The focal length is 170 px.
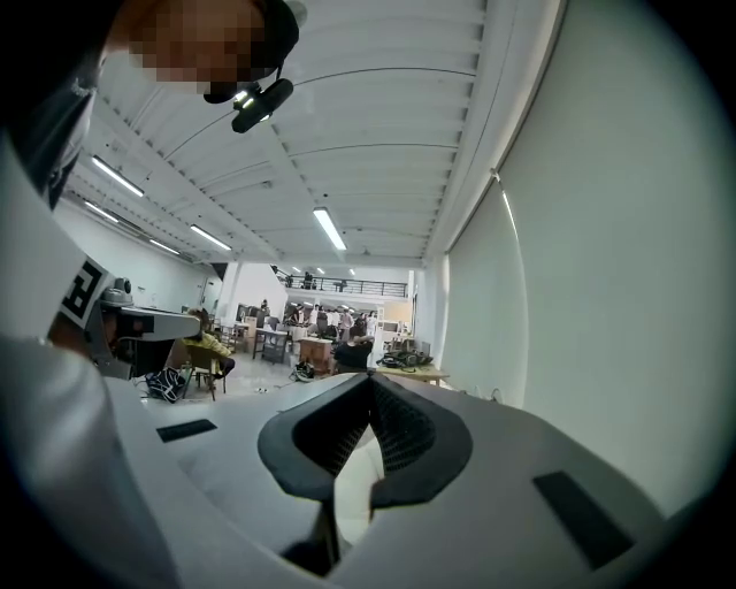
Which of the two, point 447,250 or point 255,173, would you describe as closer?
point 255,173

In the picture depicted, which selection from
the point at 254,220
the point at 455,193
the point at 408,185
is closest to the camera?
the point at 455,193

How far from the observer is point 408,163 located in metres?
1.606

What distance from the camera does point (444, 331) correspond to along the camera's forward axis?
249.4 centimetres

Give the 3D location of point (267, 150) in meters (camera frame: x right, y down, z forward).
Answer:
(-1.045, -1.434, 1.409)

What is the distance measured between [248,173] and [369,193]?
5.393 ft

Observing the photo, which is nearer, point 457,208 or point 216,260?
point 457,208

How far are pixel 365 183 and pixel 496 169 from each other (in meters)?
1.430

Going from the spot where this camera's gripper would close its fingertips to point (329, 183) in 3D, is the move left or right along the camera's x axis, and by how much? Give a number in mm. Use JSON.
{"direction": "left", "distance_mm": 468}

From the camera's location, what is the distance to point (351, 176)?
187.8 cm

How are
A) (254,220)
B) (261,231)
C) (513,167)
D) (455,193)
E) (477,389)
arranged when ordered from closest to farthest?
(513,167), (477,389), (455,193), (254,220), (261,231)

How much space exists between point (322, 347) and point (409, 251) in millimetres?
2781

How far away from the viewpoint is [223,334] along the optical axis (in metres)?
3.828

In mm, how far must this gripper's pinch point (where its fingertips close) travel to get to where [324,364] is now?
3867

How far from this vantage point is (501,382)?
104.6 centimetres

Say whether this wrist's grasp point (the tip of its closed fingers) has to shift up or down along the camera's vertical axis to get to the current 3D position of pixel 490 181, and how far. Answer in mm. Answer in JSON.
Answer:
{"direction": "up", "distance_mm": 1012}

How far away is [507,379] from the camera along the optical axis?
3.222 feet

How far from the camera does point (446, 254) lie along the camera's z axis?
9.027ft

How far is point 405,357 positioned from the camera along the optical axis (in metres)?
2.021

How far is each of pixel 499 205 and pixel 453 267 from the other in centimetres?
127.5

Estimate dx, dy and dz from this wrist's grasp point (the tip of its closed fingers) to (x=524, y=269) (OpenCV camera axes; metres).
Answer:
(1.059, -0.166, 0.823)

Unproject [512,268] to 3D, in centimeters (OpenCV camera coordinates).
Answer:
(107.7, -13.4, 107.5)

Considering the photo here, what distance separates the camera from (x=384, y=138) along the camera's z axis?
53.23 inches

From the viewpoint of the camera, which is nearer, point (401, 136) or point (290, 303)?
point (401, 136)

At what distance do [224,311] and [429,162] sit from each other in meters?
5.534

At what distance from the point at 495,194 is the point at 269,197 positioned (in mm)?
2878

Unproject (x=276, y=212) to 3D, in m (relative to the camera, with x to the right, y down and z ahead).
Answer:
(-1.548, -1.276, 2.673)
